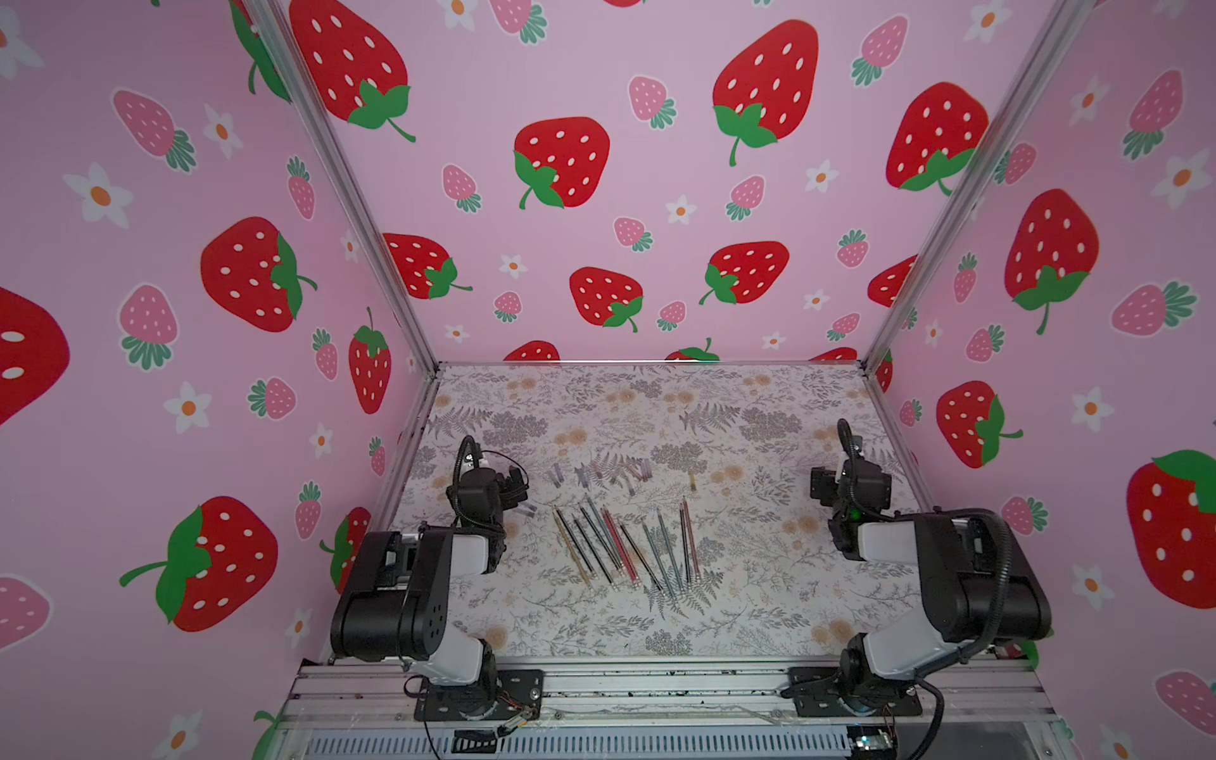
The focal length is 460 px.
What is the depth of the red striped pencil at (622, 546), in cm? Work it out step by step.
Real span ≈ 16.2 cm
Endpoints: (605, 509), (638, 583)
Apparent span = √((638 − 605)² + (583 − 509)²) = 81 px
Distance = focal length × real span / apparent span = 460 × 16.2 / 81 = 92.0 cm
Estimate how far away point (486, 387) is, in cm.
119.4
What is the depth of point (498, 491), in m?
0.771
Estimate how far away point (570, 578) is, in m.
0.882
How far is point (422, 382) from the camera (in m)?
1.265
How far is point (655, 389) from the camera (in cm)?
118.7
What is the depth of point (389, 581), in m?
0.517
